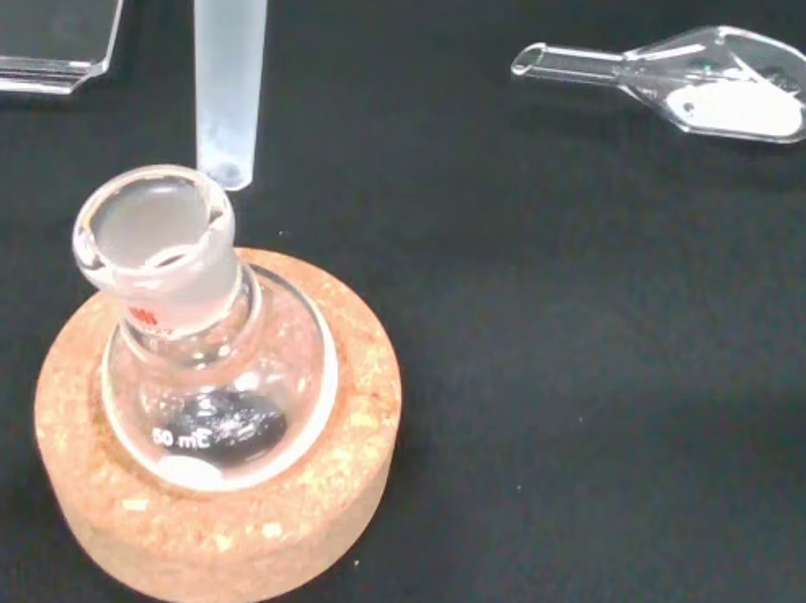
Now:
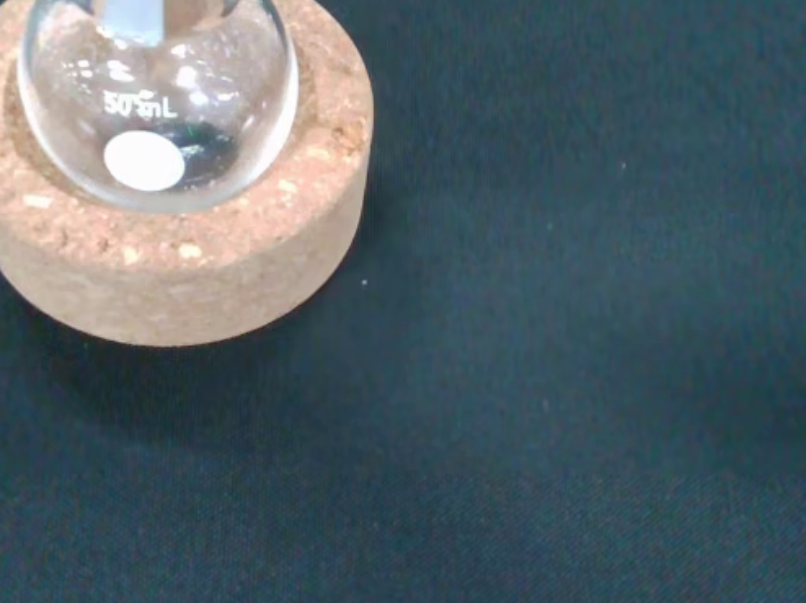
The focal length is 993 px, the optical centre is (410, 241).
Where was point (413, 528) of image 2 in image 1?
out of view
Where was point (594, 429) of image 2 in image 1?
out of view
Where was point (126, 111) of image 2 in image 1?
[199, 424]
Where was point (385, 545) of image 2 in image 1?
out of view
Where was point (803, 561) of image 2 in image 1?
out of view
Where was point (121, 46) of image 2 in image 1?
[195, 374]
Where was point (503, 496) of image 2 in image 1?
out of view
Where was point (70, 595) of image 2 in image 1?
out of view
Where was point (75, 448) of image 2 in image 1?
out of view
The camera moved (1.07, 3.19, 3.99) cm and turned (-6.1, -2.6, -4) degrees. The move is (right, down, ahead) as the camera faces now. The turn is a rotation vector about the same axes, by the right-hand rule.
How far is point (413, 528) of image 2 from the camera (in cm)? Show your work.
Match in image 1: out of view, so can't triangulate
Depth ≈ 16.7 cm
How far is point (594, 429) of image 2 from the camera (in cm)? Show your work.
Match in image 1: out of view, so can't triangulate
Depth ≈ 18.1 cm
